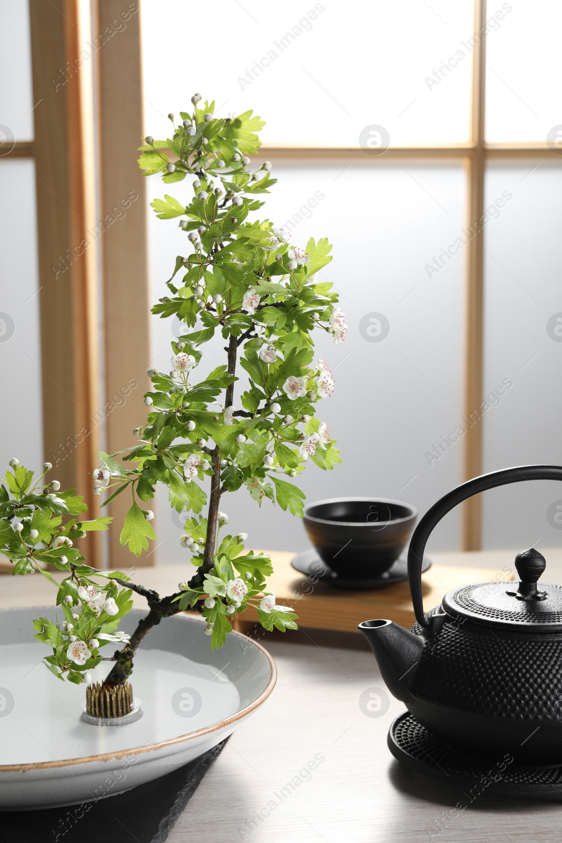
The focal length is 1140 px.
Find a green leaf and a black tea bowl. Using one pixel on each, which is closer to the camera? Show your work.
Green leaf: at (136, 531), depth: about 66.8 cm
Black tea bowl: at (359, 534), depth: about 92.3 cm
Comparison: 66.8 < 92.3
Closer to the camera: green leaf
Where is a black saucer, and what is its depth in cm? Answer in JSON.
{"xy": [338, 582], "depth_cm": 96.1}
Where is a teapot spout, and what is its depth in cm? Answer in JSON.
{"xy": [394, 654], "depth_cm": 70.3}
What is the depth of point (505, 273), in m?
1.26
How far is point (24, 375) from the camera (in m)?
1.27
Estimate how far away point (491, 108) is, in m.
1.25
